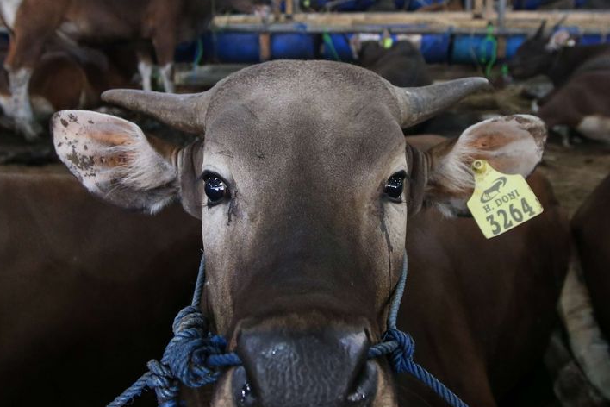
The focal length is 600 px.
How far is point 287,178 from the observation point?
5.60 ft

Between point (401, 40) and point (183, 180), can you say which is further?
point (401, 40)

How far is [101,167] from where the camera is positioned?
7.24 feet

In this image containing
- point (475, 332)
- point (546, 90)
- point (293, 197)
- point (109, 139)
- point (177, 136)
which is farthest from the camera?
point (546, 90)

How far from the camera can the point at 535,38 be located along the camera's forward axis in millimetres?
9052

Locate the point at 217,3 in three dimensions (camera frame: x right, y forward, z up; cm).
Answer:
(-143, 967, 326)

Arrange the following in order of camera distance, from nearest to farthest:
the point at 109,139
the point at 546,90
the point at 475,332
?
the point at 109,139 → the point at 475,332 → the point at 546,90

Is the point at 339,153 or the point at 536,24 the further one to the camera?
the point at 536,24

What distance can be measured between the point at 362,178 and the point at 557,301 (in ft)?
6.94

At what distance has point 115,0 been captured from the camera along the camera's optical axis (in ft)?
24.2

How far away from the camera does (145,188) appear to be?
2275 mm

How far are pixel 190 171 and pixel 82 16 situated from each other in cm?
589

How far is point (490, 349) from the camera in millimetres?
2873

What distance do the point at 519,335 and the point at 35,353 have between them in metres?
2.22

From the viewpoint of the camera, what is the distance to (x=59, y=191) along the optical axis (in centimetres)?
272

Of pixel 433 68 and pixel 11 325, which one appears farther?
pixel 433 68

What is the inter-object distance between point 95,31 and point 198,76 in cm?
254

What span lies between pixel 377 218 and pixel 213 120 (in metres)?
0.62

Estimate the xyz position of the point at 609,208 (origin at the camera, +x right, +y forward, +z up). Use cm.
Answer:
(161, 315, -2)

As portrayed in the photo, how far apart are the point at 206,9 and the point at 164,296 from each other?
721 centimetres

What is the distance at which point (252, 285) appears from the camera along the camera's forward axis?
5.06 feet

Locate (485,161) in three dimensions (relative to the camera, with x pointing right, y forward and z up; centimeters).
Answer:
(67, 221, 16)

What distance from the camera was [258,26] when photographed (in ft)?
30.0
